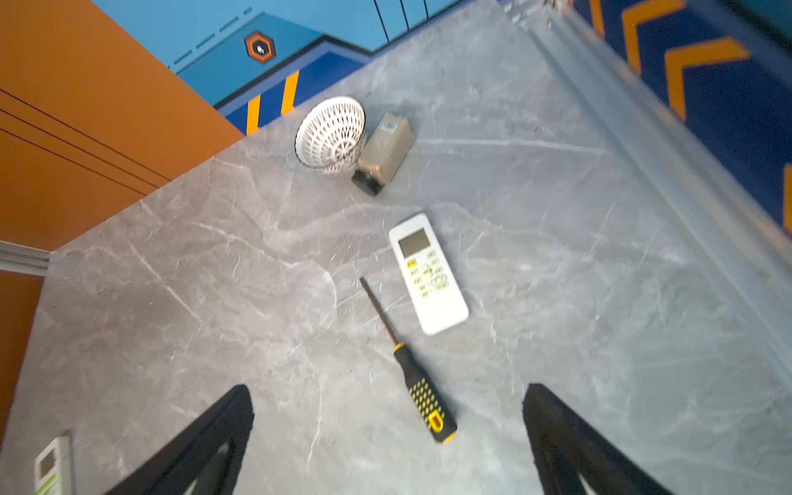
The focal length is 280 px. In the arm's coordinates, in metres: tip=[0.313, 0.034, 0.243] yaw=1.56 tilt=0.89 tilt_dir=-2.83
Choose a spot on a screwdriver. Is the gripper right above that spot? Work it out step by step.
Screwdriver: at (441, 425)
Going straight down, the gripper lands at: (461, 365)
Gap right in the image ≈ -0.020 m
Gap up in the image ≈ -0.048 m
Image right, in the arm's axes = (cos(yaw), sin(yaw)) = (cos(1.56), sin(1.56)) = (0.011, 1.000)
Image up, in the arm's axes = (-sin(yaw), cos(yaw)) = (-1.000, 0.011)
Move = gap right × image right + gap up × image up = -0.020 × (0.011, 1.000) + (-0.048) × (-1.000, 0.011) = (0.048, -0.021) m
Target = tip + move = (0.313, 0.034) + (0.048, -0.021) = (0.361, 0.013) m
Length of the move = √(0.048² + (-0.021)²) = 0.052 m
Lined up (within 0.02 m)? 0.052 ≥ 0.02, so no
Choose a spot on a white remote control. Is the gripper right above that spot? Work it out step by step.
White remote control: at (435, 294)
Going straight down, the gripper lands at: (461, 365)
Gap right in the image ≈ -0.020 m
Gap up in the image ≈ 0.071 m
Image right, in the arm's axes = (cos(yaw), sin(yaw)) = (cos(1.56), sin(1.56)) = (0.011, 1.000)
Image up, in the arm's axes = (-sin(yaw), cos(yaw)) = (-1.000, 0.011)
Move = gap right × image right + gap up × image up = -0.020 × (0.011, 1.000) + 0.071 × (-1.000, 0.011) = (-0.071, -0.019) m
Target = tip + move = (0.313, 0.034) + (-0.071, -0.019) = (0.242, 0.015) m
Length of the move = √((-0.071)² + (-0.019)²) = 0.073 m
Lined up (within 0.02 m)? 0.073 ≥ 0.02, so no
